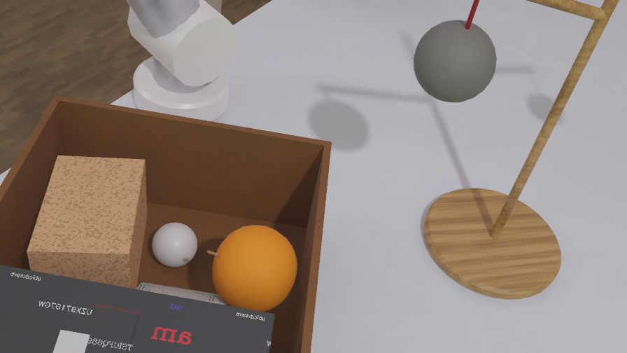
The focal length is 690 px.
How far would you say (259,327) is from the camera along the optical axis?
46.9cm

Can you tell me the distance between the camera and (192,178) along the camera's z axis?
2.246ft

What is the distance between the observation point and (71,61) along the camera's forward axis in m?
2.307

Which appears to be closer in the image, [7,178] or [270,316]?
[270,316]

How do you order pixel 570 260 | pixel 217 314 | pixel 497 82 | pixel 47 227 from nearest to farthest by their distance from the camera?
pixel 217 314, pixel 47 227, pixel 570 260, pixel 497 82

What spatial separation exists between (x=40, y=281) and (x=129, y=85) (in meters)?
1.890

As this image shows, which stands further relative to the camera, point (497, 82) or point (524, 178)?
point (497, 82)

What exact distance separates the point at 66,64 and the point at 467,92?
6.629ft

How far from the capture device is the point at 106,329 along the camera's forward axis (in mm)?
452

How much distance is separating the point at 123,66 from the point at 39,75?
269 millimetres

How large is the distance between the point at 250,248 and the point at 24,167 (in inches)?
8.18

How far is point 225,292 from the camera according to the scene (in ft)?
1.756

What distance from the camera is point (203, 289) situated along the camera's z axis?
64.6 cm

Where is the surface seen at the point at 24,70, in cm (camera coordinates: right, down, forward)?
(-94.0, -34.5, 224.0)

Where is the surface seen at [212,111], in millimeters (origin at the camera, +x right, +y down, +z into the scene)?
(-119, -76, 810)

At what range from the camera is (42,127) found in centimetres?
60.2

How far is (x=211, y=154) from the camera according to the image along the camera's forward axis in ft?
2.166
